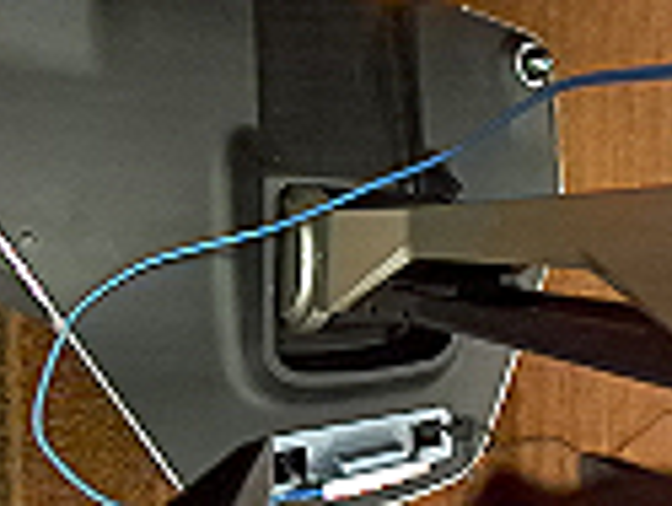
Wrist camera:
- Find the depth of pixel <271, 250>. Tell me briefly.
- Around 39.2 centimeters.
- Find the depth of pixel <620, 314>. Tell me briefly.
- Around 20.3 centimeters.
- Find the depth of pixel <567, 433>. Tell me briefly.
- Around 114.7 centimeters.
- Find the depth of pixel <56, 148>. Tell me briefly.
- Around 37.5 centimeters.
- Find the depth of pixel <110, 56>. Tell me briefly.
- Around 39.7 centimeters.
